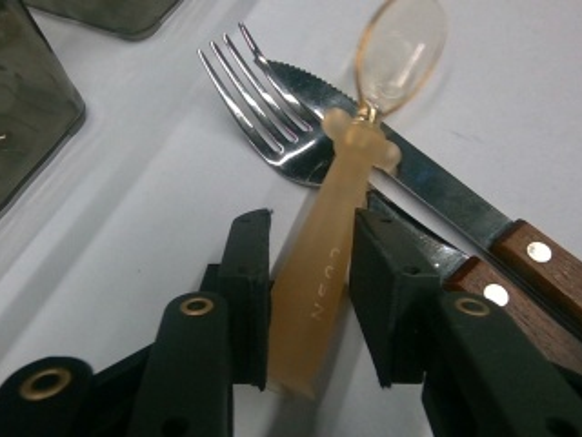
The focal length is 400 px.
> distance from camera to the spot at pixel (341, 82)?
144 mm
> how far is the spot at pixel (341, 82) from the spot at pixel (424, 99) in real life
30 mm
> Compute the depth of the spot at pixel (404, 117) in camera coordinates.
138 mm
